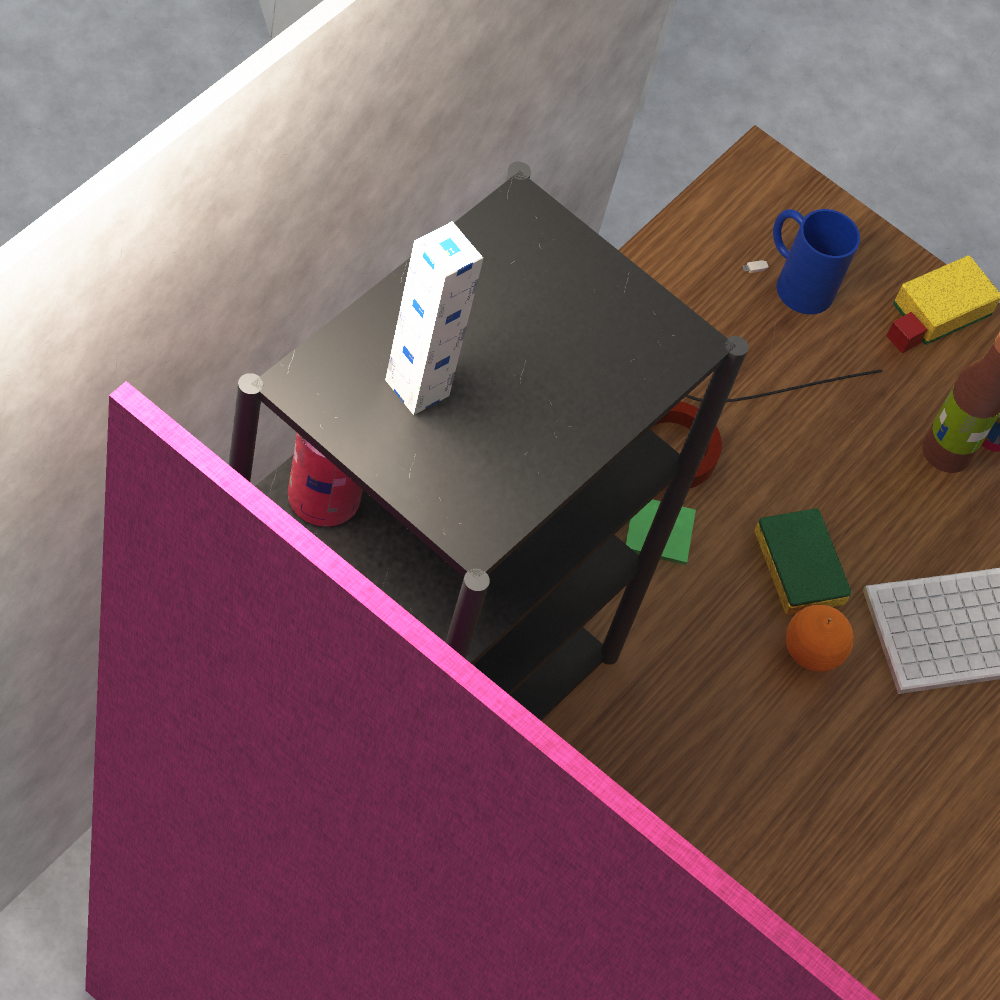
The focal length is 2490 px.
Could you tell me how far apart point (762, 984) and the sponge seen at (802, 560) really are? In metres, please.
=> 0.87
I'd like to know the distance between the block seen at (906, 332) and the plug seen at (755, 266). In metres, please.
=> 0.20
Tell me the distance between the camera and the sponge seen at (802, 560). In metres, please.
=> 2.74
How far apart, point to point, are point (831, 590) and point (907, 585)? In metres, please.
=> 0.09
